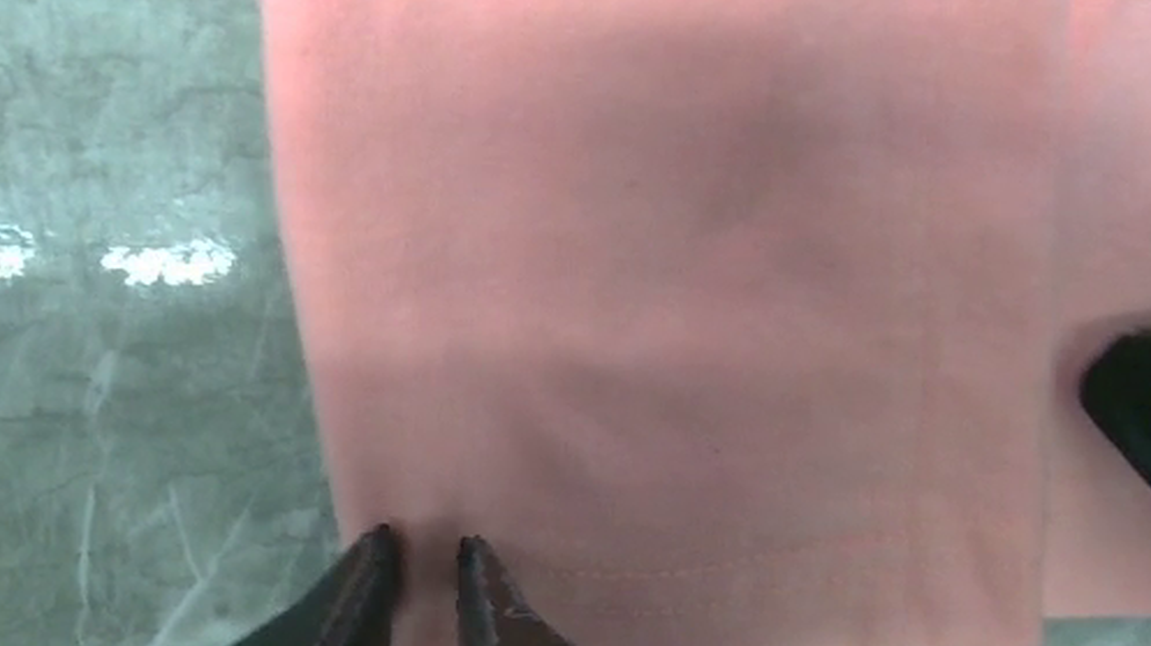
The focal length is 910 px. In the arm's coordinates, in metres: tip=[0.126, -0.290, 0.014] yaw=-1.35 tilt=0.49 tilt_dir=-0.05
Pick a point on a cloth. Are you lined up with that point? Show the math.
Cloth: at (723, 216)
Where the gripper would land: (422, 548)
Gap right in the image ≈ 0.044 m
Gap up in the image ≈ 0.055 m
Image right, in the arm's axes = (cos(yaw), sin(yaw)) = (cos(-1.35), sin(-1.35)) = (0.219, -0.976)
Image up, in the arm's axes = (-sin(yaw), cos(yaw)) = (0.976, 0.219)
Move = gap right × image right + gap up × image up = 0.044 × (0.219, -0.976) + 0.055 × (0.976, 0.219) = (0.063, -0.031) m
Goal = tip + move = (0.126, -0.290) + (0.063, -0.031) = (0.189, -0.321) m
Length of the move = √(0.063² + (-0.031)²) = 0.070 m
Lined up (within 0.02 m)? 0.070 ≥ 0.02, so no
